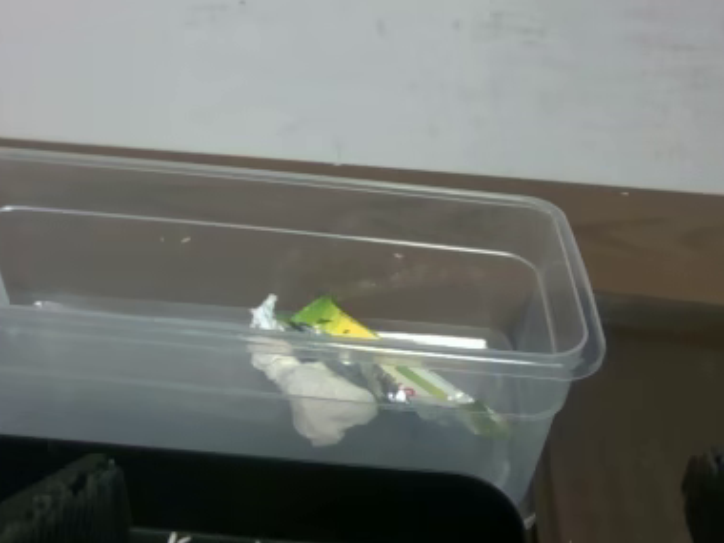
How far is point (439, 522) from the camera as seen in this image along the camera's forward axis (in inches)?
10.08

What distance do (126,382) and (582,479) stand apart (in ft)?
0.702

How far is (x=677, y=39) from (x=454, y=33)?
0.194 meters

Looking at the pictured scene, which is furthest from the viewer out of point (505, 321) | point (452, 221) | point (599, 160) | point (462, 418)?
point (599, 160)

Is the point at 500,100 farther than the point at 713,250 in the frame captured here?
Yes

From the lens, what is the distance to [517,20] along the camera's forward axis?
521 mm

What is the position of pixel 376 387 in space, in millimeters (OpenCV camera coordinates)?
(6, 44, 235)

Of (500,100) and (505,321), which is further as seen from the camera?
(500,100)

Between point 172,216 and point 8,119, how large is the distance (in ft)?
1.217

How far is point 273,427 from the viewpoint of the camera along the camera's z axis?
0.258m

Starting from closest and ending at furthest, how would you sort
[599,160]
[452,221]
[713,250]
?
1. [452,221]
2. [713,250]
3. [599,160]

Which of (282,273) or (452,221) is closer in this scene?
(452,221)

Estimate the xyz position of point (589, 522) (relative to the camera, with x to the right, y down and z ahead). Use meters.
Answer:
(0.104, 0.115, 0.277)

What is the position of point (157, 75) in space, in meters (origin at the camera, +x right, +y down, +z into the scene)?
(-0.187, -0.180, 0.578)

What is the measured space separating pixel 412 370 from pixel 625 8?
17.05 inches

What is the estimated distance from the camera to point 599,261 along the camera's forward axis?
471 mm

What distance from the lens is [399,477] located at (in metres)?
0.250

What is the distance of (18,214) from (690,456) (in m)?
0.386

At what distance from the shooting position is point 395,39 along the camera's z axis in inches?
21.26

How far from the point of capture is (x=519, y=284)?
0.335 m

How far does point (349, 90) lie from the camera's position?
56.8 centimetres

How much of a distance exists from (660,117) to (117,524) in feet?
1.911

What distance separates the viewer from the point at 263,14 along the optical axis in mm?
539
